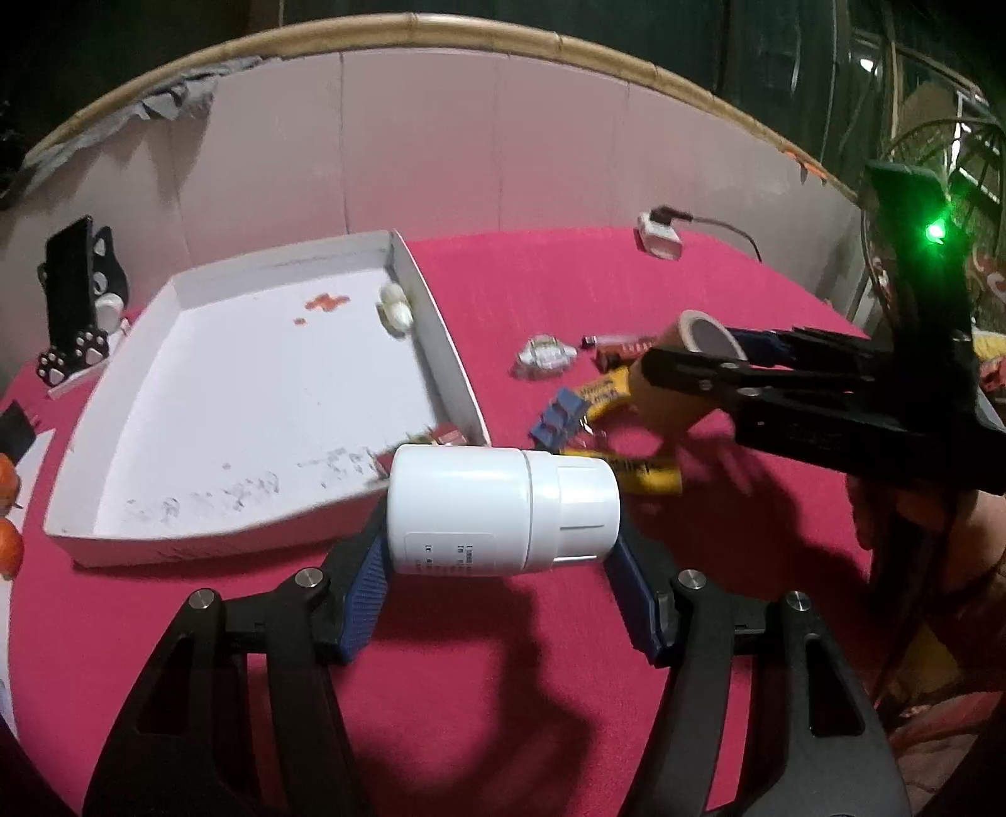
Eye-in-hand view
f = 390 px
Operator: If someone wrongly assumed the white plastic bottle at (499, 510) and the tape roll were equally far from the camera, would they overestimate or underestimate how big the tape roll is compared with the white plastic bottle at (499, 510)?
Options: underestimate | overestimate
Robot: underestimate
Operator: Which vertical edge of the frame is the closest one to the tape roll, right or left?
Options: left | right
Robot: right
Operator: If the white plastic bottle at (499, 510) were knocked directly away from the tape roll, would it slide toward the right or left edge of the picture?
Options: right | left
Robot: left
Operator: A laser rangefinder at the camera fires one pulse that strikes both the tape roll and the white plastic bottle at (499, 510). Does the reflection off the tape roll come back later?
Options: yes | no
Robot: yes
